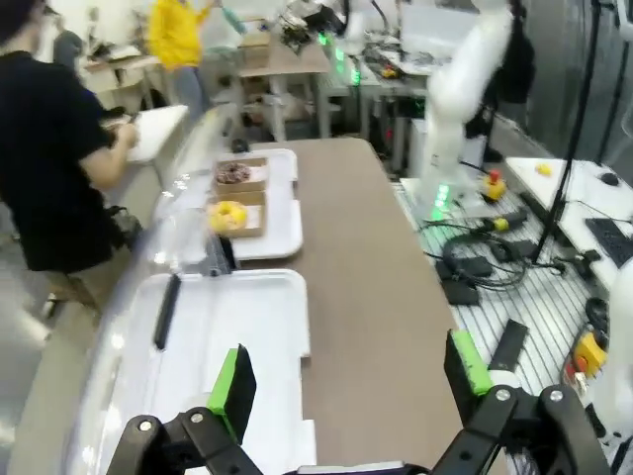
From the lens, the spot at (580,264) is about 77.4 centimeters away.
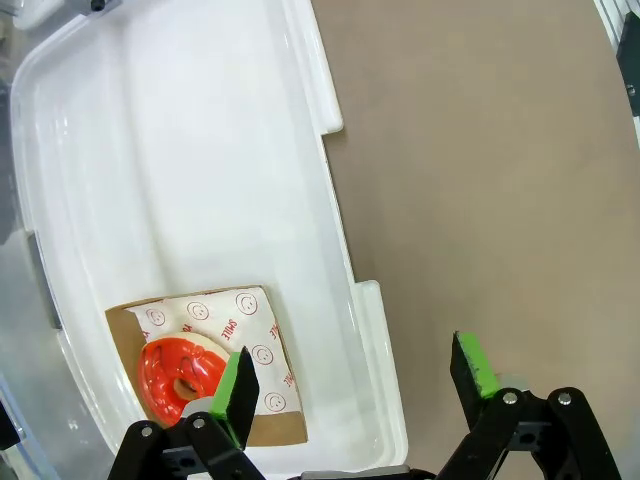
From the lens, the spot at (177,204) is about 25.9 centimeters away.
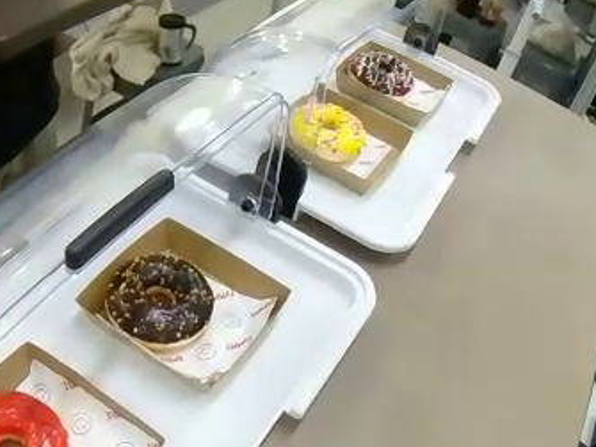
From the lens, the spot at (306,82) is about 57.6 centimeters away.
